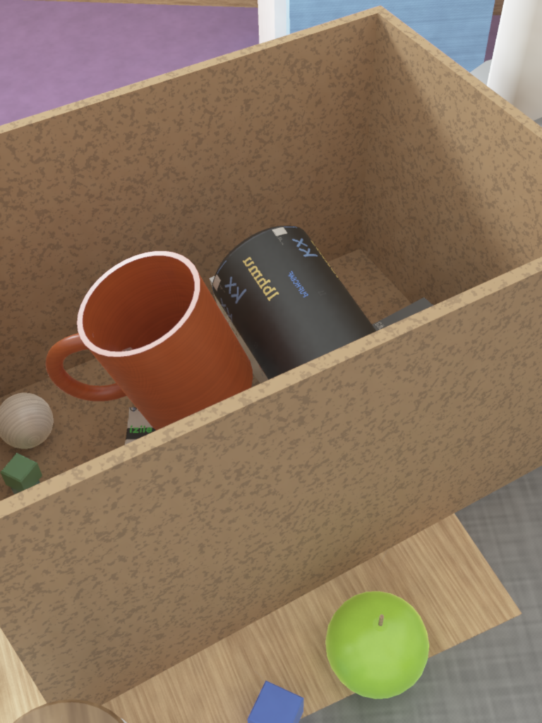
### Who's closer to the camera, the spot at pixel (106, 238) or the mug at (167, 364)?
mug at (167, 364)

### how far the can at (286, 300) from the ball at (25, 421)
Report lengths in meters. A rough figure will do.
0.21

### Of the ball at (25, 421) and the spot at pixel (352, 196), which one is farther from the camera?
spot at pixel (352, 196)

